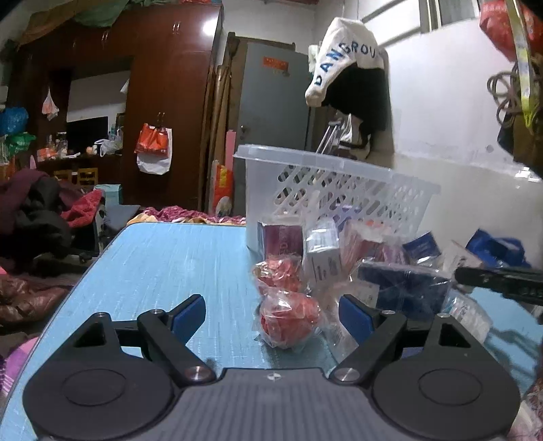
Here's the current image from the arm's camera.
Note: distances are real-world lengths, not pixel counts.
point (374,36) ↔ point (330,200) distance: 59.5 inches
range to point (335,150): 68.1 inches
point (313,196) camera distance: 11.1 inches
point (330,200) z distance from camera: 11.3 inches
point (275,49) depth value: 84.8 inches
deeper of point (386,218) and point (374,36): point (374,36)
